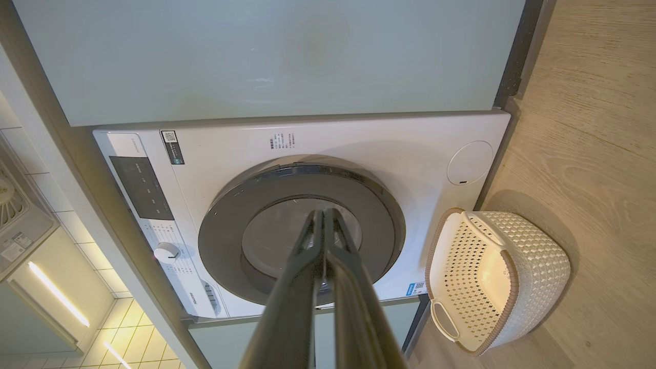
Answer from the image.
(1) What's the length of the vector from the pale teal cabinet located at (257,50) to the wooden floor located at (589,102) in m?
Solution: 0.566 m
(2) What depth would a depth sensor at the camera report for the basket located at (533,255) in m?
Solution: 0.423 m
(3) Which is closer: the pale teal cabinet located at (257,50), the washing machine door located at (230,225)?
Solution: the pale teal cabinet
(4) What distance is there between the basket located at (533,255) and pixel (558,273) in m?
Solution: 0.060 m
